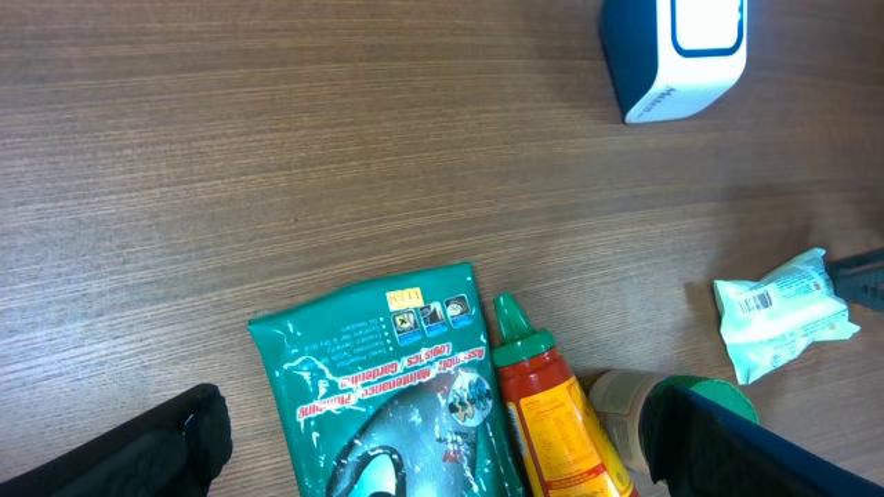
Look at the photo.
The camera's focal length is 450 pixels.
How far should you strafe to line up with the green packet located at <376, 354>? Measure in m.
0.039 m left
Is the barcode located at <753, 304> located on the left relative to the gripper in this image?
no
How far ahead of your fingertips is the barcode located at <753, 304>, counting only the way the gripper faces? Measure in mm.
230 mm
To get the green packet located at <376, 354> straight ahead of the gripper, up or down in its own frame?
down
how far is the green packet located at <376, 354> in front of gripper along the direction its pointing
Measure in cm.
13.8 cm
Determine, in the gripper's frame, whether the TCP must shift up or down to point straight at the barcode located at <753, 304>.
down
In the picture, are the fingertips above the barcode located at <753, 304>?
no
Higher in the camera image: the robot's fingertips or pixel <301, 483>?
the robot's fingertips
